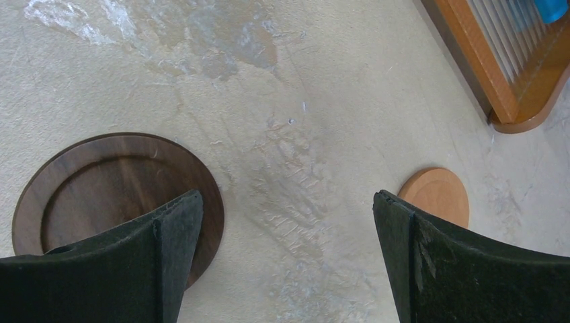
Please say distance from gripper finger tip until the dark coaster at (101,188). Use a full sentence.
The dark coaster at (101,188) is located 88 mm from the end effector's fingertips.
